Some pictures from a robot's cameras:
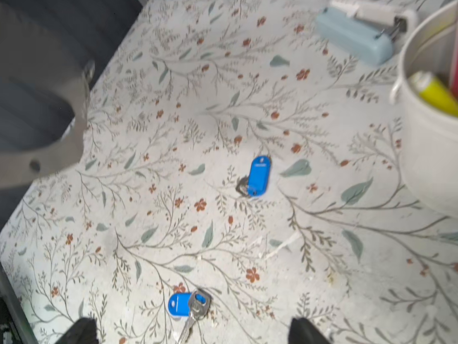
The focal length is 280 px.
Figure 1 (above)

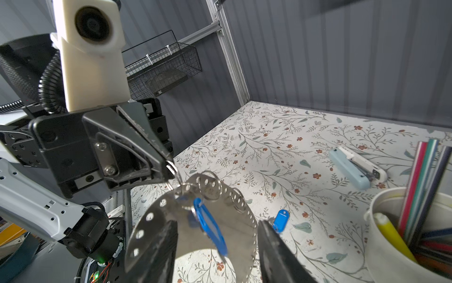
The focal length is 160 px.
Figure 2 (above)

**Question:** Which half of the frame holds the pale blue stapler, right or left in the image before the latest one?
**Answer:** right

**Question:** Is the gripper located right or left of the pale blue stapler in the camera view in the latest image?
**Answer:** left

